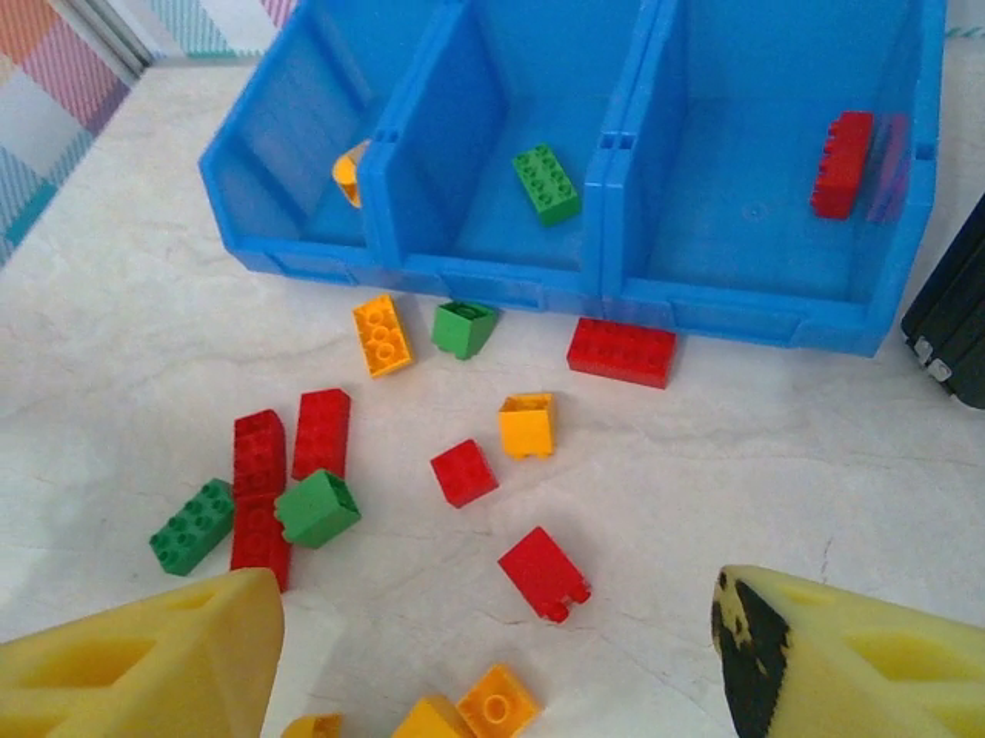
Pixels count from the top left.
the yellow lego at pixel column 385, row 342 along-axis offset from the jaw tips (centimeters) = 34
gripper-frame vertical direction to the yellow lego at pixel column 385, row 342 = down
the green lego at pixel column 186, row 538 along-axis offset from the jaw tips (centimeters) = 25
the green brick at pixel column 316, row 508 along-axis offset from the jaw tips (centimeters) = 24
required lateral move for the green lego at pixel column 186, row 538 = left
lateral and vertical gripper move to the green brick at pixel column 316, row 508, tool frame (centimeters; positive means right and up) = [-11, -18]
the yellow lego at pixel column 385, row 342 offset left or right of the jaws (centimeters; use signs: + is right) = -8
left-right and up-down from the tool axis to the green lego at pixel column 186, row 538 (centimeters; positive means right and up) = [-21, -21]
